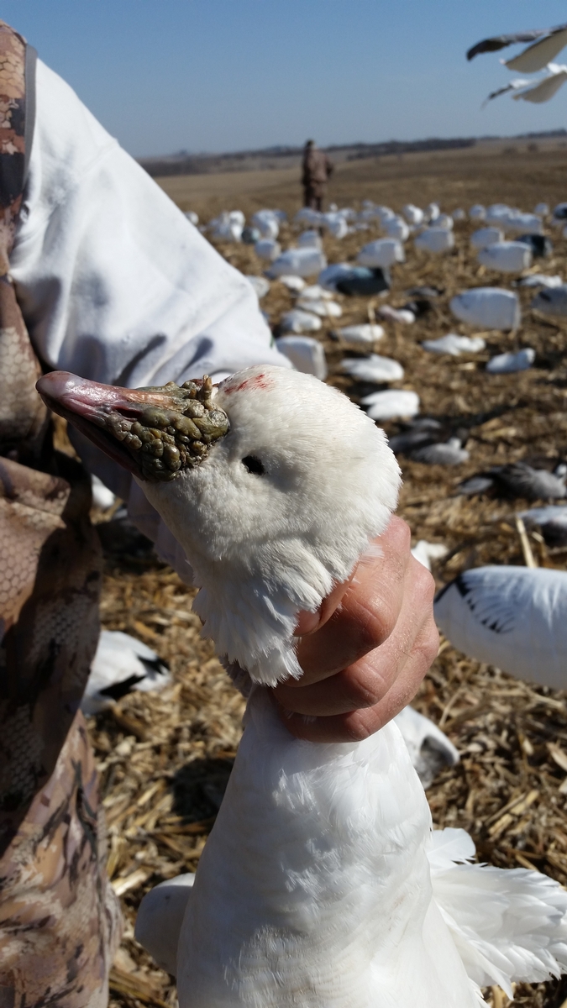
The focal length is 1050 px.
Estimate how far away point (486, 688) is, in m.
2.00
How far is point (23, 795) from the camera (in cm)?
113.5
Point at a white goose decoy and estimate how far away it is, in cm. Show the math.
Location: (121, 670)
Endpoints: (81, 701), (154, 651)
Size in pixels = sqrt((154 - 81)^2 + (701 - 651)^2) = 88 px
Actual size: about 17.0 cm
Distance from the camera = focal length * actual size / size in pixels = 1050 * 17.0 / 88 = 202.8 cm
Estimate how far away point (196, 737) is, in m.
1.91
